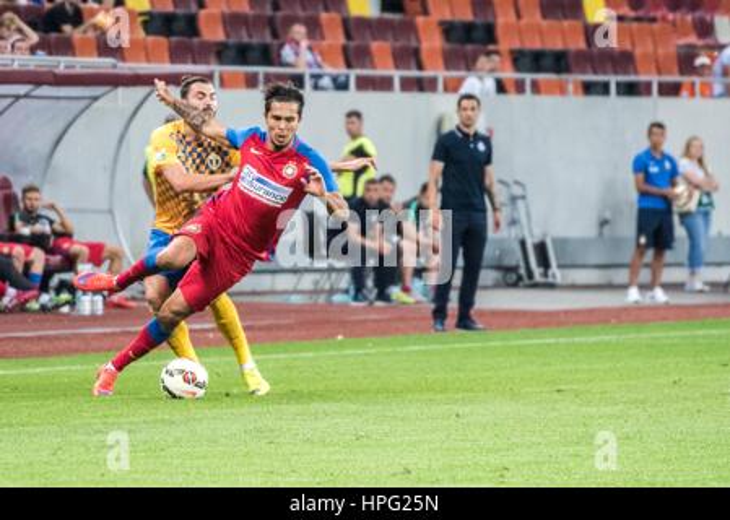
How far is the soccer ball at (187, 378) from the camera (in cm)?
1433.6
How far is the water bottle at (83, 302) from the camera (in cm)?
2456.2
